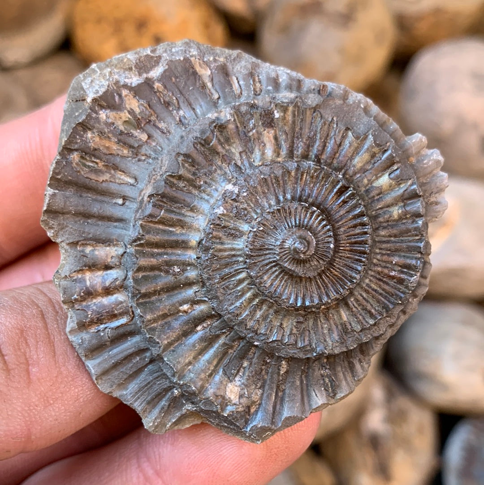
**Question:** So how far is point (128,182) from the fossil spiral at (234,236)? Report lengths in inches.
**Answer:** 0.8 in

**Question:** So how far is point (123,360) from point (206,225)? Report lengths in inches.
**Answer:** 1.0 in

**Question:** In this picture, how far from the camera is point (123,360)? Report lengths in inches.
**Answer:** 4.7 in

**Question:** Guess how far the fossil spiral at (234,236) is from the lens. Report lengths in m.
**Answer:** 0.112 m

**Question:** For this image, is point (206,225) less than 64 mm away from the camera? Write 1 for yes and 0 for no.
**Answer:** 0

